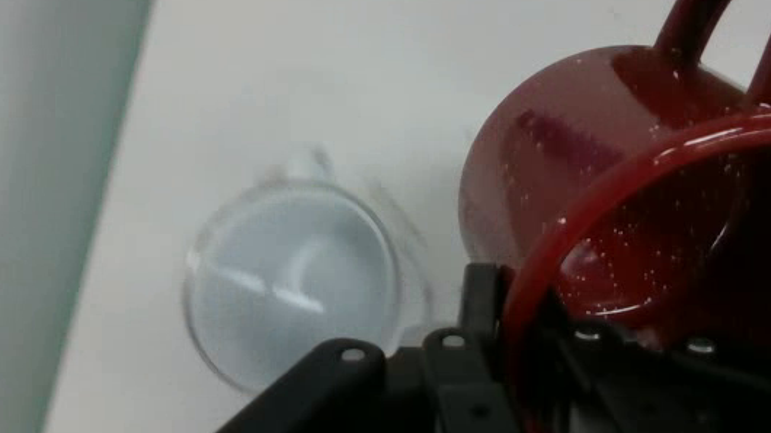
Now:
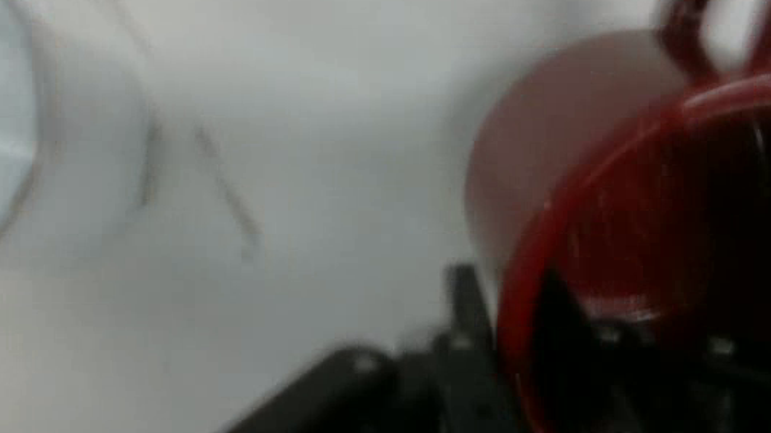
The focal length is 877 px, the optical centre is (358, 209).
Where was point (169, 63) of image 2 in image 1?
[439, 252]
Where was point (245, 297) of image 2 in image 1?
hidden
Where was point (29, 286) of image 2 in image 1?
hidden
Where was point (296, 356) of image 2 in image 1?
out of view
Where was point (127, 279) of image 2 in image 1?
hidden
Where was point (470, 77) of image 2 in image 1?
hidden
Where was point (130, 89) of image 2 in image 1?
[416, 271]
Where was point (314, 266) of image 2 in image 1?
hidden
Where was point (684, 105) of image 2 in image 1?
moved
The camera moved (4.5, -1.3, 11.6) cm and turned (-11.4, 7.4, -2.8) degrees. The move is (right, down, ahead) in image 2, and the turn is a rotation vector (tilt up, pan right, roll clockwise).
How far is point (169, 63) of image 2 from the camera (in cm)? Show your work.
In image 1: (439, 252)
Lens distortion: small
With the camera's turn undone = (439, 252) rotated by (11.4, -7.4, 2.8) degrees = (327, 78)
Shift in x = 327 - 169 = 158 px
Pixels from centre = 327 - 358 = -31 px
Depth = (focal length × move right - pixels from centre × move ahead) / shift = (877 × 4.5 - (-31) × 11.6) / 158 = (3946.5 - (-359.6)) / 158 = 4306.1 / 158 = 27.3 cm
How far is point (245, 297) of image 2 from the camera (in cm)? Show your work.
In image 1: hidden, so can't triangulate
Depth ≈ 26.6 cm
